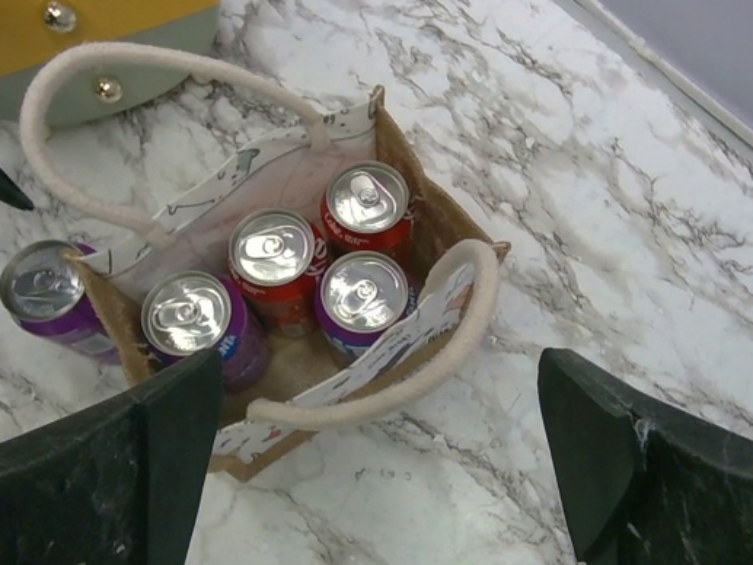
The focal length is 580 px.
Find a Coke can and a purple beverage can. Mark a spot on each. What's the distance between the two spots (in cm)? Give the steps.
Coke can: at (277, 252), depth ≈ 36.2 cm
Purple beverage can: at (195, 310), depth ≈ 35.0 cm
Gap in the image plane ≈ 6.0 cm
Depth gap = 36.2 - 35.0 = 1.2 cm
Distance = √(gap in the image plane² + depth gap²) = √(6.0² + 1.2²) = 6.1 cm
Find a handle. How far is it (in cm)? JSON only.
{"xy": [89, 56], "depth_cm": 26.1}
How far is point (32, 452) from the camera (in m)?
0.082
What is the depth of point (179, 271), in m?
0.357
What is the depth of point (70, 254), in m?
0.318
